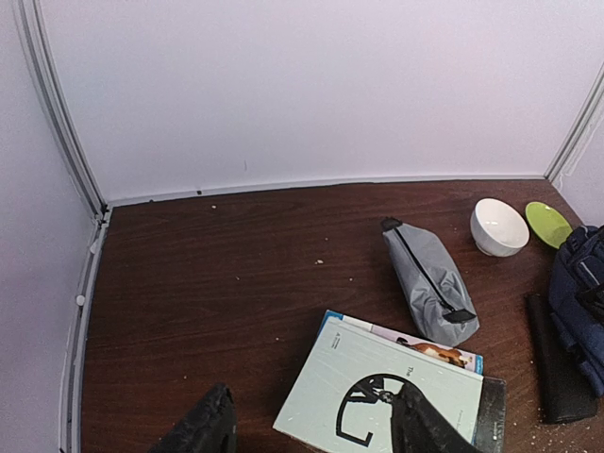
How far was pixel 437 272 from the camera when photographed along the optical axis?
0.381m

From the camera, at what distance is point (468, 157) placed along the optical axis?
668 millimetres

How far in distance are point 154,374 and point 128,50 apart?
1.500 ft

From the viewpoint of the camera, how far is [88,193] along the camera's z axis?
499mm

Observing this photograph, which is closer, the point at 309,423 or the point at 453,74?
the point at 309,423

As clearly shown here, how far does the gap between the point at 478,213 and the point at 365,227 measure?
21.0 cm

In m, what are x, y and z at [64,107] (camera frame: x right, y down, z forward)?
(-0.401, -0.211, 0.383)

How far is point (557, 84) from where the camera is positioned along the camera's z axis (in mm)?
539

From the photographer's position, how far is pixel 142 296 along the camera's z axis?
16.45 inches

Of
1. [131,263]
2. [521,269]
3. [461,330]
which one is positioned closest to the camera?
[461,330]

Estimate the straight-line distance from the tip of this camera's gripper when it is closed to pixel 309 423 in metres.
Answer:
0.242

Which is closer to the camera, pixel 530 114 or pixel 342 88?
pixel 342 88

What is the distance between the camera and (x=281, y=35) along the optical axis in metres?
0.408

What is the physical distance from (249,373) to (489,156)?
707 millimetres

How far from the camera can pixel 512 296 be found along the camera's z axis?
0.471 meters

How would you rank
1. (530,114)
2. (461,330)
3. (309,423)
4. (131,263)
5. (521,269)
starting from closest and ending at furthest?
1. (309,423)
2. (461,330)
3. (131,263)
4. (521,269)
5. (530,114)

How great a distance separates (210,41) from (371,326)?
0.461 metres

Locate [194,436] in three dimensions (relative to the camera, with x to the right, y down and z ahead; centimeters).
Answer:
(-2.8, 4.8, 6.2)

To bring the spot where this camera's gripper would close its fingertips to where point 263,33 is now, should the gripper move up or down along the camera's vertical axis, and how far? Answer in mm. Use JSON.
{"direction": "up", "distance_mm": 352}

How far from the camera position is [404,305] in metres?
0.449

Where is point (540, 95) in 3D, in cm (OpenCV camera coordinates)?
(53.9, -32.9, 55.9)

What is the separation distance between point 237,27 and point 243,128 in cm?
17.7

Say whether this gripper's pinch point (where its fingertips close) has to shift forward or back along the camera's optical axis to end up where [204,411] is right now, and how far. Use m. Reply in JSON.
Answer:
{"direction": "back", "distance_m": 0.020}

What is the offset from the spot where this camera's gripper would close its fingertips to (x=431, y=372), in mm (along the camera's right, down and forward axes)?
(144, 109, 243)

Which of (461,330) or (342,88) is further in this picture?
(342,88)

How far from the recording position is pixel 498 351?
40.2cm

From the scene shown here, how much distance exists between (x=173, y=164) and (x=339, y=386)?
1.513 ft
